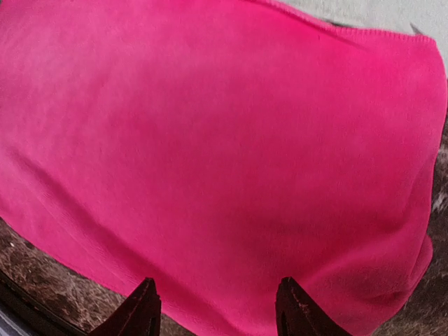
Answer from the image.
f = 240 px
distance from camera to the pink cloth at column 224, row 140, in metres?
0.156
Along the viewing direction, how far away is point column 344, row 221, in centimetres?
14.3
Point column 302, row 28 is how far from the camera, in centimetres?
15.7
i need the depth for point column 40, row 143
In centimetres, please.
17.2
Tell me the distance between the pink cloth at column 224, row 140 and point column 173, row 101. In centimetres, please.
4.6
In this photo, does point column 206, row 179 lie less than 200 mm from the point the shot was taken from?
yes
